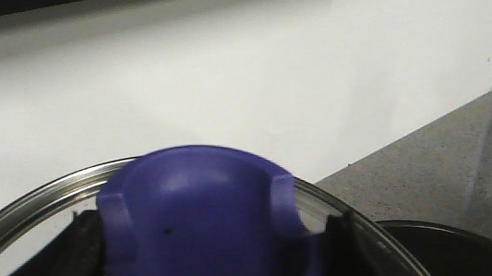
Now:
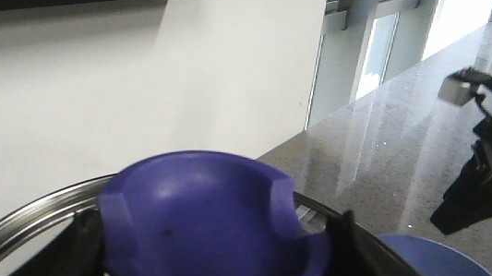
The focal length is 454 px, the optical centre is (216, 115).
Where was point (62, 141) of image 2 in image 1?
[248, 97]
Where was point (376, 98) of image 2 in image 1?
out of view
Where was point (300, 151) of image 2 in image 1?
[487, 113]
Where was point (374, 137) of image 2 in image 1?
out of view
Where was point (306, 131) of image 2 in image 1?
out of view
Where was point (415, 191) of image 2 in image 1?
out of view
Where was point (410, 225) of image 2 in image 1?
out of view
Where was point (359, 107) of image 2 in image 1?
out of view
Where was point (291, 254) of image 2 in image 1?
on the gripper
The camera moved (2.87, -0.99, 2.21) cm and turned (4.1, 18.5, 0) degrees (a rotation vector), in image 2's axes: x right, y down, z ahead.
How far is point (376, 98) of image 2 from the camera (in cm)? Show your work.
Same point in image 1: out of view, so can't triangulate
Depth: about 105.4 cm
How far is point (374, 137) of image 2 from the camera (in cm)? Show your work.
Same point in image 1: out of view, so can't triangulate
Depth: about 86.4 cm
